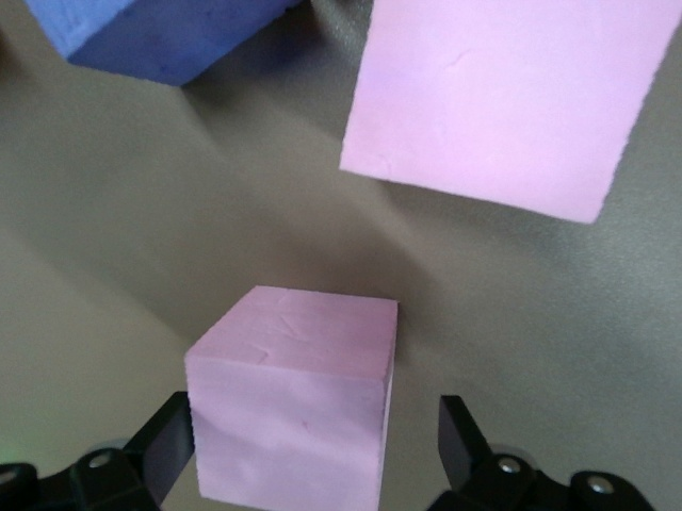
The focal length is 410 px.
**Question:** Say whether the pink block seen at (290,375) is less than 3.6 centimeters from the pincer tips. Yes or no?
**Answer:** No.

